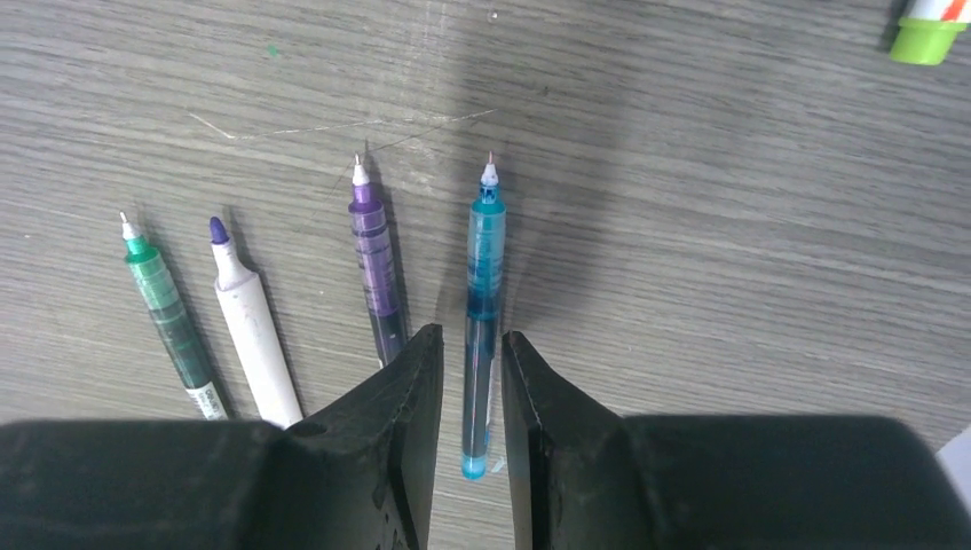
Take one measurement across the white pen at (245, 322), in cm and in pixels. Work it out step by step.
Real size ≈ 1.3 cm
Edge pixels: (229, 328), (270, 315)
Size in the image = sqrt((270 - 229)^2 + (328 - 315)^2) = 43 px
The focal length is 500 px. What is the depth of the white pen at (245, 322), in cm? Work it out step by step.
Distance = focal length * real size / size in the image = 500 * 1.3 / 43 = 15.1 cm
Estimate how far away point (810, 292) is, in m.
0.137
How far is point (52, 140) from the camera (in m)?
0.133
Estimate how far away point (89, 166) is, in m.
0.137
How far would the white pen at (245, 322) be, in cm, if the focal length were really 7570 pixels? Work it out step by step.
Distance = focal length * real size / size in the image = 7570 * 1.3 / 43 = 228.9 cm
